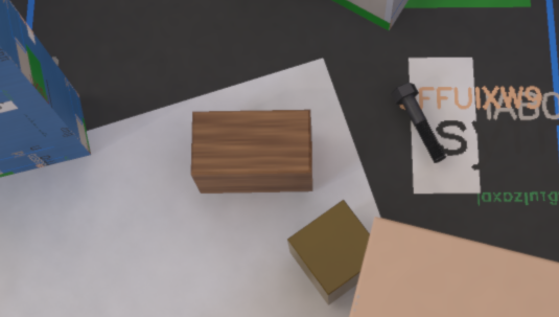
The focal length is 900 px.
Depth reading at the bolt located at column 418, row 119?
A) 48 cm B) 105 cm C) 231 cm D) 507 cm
A
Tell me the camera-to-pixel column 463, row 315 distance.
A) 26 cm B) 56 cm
A
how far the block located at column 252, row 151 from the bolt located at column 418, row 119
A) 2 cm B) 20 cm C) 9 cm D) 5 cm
C
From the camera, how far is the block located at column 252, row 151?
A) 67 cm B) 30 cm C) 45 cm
C
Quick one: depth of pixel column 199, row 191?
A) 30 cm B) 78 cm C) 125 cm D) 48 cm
D
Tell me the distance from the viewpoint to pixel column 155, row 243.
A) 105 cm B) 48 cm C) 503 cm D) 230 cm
B
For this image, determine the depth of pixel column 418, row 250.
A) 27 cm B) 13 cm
A
